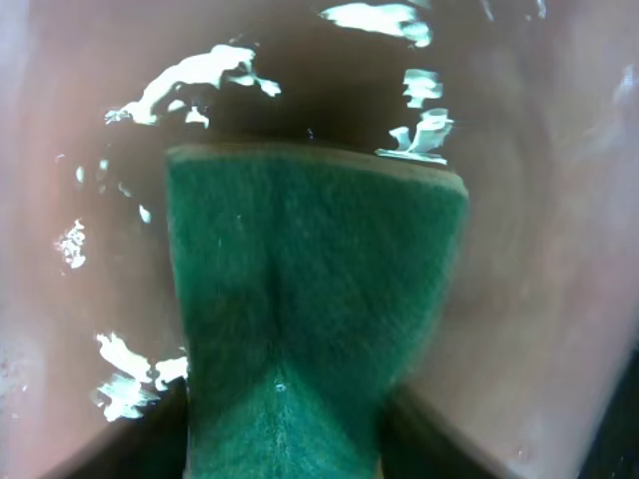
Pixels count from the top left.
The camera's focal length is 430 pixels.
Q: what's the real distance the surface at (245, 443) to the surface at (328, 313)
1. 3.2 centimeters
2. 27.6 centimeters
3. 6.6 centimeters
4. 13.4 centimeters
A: 1
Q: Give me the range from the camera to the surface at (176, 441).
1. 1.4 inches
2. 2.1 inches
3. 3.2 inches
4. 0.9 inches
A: 3
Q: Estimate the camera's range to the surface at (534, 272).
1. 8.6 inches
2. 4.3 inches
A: 2
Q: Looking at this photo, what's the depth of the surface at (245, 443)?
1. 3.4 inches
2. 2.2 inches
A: 1
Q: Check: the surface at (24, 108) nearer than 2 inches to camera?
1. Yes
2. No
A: 2
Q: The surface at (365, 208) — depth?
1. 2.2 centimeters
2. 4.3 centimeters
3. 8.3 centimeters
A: 3
